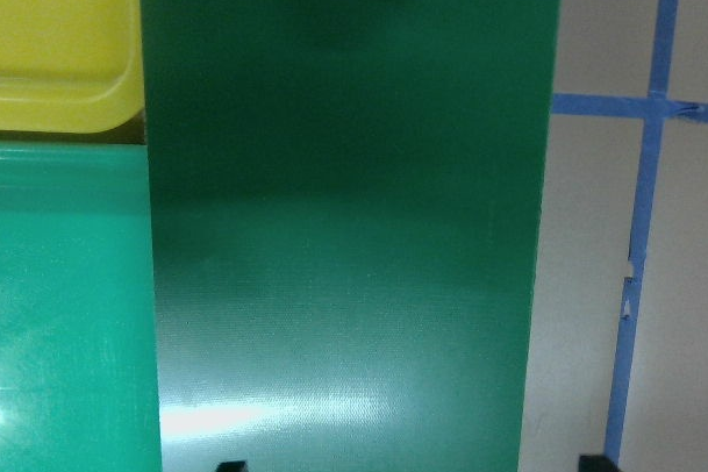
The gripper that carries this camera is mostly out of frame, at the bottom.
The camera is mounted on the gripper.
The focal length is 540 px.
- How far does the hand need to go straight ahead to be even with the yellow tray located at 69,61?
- 110 mm
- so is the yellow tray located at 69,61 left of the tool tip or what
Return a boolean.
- true
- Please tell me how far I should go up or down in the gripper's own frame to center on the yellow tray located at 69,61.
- up: 148 mm
